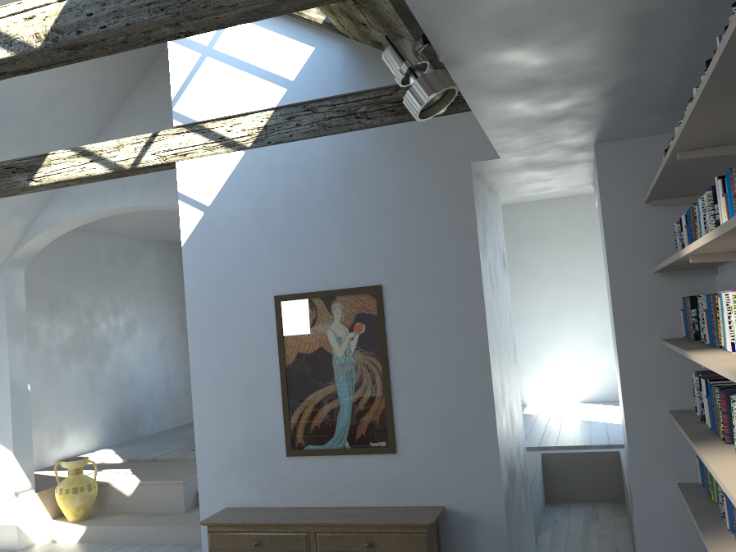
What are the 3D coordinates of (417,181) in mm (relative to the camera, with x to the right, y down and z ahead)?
(306, -587, 4538)

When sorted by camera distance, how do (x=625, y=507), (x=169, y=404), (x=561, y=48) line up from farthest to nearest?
(x=169, y=404) > (x=625, y=507) > (x=561, y=48)

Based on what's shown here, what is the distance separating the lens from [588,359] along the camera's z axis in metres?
10.3

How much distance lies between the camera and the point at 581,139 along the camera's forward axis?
4075mm

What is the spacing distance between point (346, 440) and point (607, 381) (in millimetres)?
6654

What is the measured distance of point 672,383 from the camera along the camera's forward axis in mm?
4066

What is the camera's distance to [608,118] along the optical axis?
12.1ft

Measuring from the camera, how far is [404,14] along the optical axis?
3.61 metres

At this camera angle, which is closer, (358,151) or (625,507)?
(358,151)

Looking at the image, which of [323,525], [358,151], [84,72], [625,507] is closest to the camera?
[323,525]

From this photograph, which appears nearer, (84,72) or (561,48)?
(561,48)

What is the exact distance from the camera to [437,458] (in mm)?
4429

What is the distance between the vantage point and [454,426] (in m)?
4.41

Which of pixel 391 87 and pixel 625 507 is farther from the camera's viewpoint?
pixel 625 507

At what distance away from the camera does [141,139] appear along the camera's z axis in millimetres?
5157

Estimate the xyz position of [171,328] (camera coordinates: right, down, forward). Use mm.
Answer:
(-3153, 841, 11580)

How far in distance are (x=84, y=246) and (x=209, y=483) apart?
5905 mm

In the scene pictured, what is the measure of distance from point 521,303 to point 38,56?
27.9ft

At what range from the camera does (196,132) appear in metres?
5.03

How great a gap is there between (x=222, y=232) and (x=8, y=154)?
246 cm

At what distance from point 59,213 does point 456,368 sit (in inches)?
173

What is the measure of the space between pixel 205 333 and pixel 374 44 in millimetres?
2200

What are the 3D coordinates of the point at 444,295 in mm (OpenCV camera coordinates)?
(466, 120, 4458)
